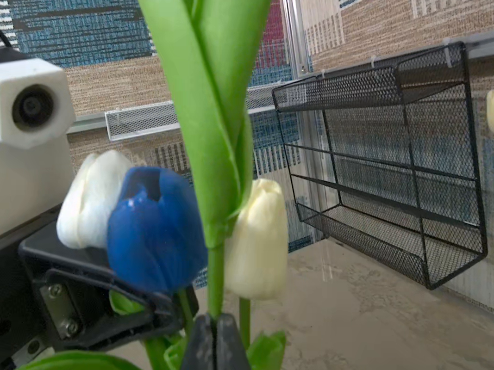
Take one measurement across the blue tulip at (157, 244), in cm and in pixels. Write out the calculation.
Real size ≈ 3.8 cm
Opposite edges: (156, 291), (159, 168)
Apparent size = √((159 − 156)² + (291 − 168)²) = 123 px
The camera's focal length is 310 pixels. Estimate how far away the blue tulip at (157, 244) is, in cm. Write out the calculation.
Distance from the camera = focal length × real size / apparent size = 310 × 3.8 / 123 = 9.6 cm
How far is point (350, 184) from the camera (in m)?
0.737
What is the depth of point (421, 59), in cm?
47.7
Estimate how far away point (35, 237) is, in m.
0.149
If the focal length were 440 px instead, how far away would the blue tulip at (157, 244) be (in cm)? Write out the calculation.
Distance from the camera = focal length × real size / apparent size = 440 × 3.8 / 123 = 13.6 cm
